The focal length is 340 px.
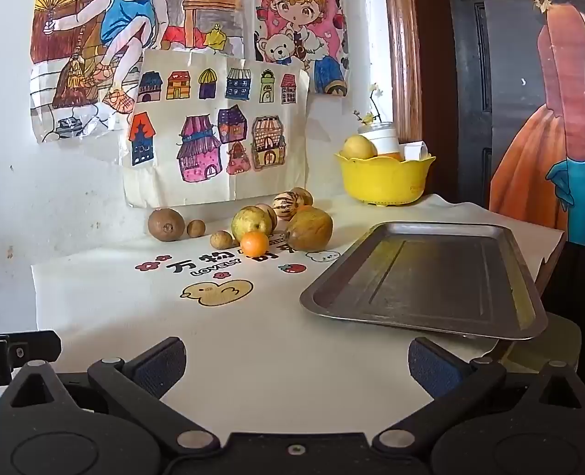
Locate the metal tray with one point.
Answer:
(426,278)

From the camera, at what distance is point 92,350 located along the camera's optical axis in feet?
0.749

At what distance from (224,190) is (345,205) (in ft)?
0.806

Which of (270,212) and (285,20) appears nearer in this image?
(270,212)

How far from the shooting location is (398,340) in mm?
237

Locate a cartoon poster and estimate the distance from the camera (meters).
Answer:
(300, 9), 0.612 meters

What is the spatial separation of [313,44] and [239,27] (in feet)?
0.601

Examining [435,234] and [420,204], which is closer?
[435,234]

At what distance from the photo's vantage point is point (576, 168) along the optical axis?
634 mm

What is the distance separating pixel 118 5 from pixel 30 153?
26.0cm

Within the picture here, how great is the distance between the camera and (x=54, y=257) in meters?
0.430

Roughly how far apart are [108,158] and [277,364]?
41.5 cm

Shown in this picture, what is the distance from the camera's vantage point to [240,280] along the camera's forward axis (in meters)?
0.356

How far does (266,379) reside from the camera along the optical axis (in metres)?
0.206

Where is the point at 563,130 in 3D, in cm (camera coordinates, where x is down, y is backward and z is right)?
(-28.0, -63.6, 67.5)

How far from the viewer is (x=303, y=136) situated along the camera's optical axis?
27.12 inches

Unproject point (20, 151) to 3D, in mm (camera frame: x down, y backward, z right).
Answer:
(-129, -367, -386)

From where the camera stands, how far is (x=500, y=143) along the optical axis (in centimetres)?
77.5

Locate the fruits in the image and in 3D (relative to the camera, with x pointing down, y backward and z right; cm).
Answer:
(254, 226), at (-1.4, -43.8, -4.8)

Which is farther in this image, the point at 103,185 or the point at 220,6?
the point at 220,6
